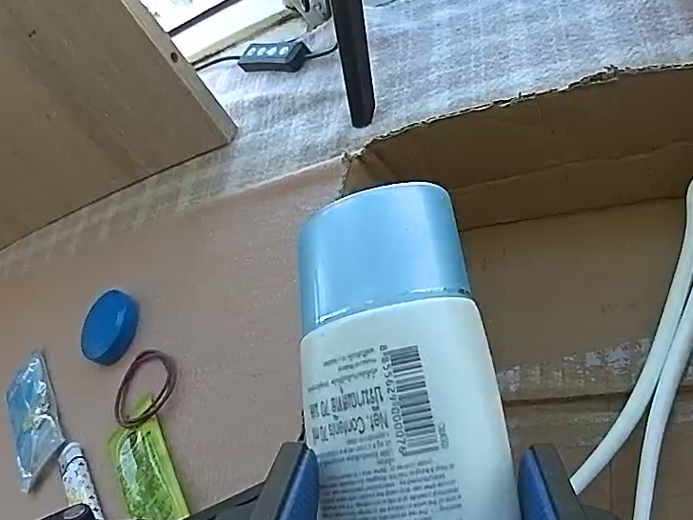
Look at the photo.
Operator: How far back from the lens is the white bottle at (399, 379)?
Robot: About 4.5 inches.
Operator: How far back from the lens is the light blue cap at (383, 246)?
Robot: About 4.9 inches.
Operator: Could a parallel gripper set to 0.8 inches close around the light blue cap at (383, 246)?
Robot: Nope.
Operator: The white bottle at (399, 379) and the light blue cap at (383, 246): distance?
Robot: About 1.1 inches.
